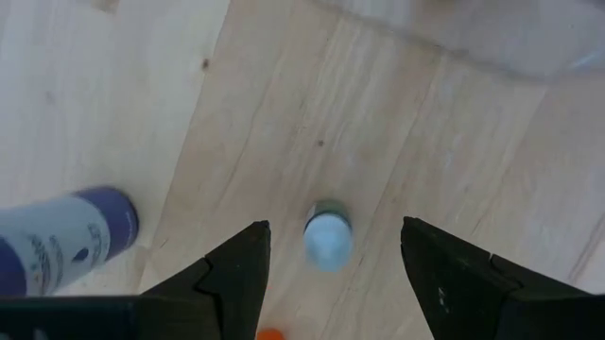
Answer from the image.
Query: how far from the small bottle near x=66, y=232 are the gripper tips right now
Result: about 9.5 centimetres
